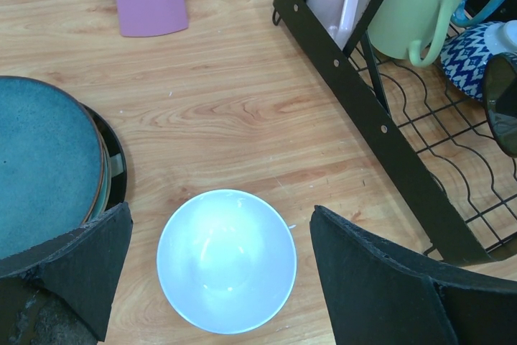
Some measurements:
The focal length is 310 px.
Compared with the jaws, the pale green mug is further to the right in the image.
Left/right direction to push the pale green mug to the bowl at (225, 249): left.
The pale green mug is the target; the vertical direction the bowl at (225, 249) needs to travel in the image is up.
